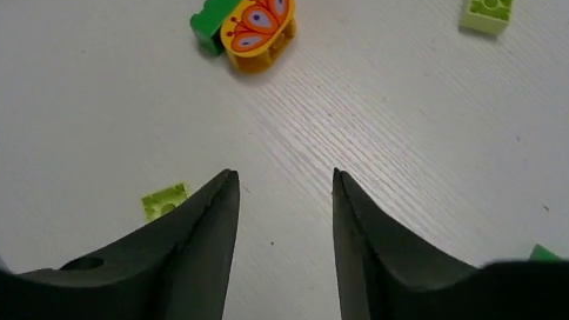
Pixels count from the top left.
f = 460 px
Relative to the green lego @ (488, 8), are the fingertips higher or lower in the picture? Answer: lower
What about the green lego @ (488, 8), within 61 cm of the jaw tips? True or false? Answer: true
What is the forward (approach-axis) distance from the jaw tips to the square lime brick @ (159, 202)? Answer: 7.3 cm
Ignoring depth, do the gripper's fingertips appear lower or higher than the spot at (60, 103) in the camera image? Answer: lower
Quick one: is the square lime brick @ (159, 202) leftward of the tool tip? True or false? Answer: true
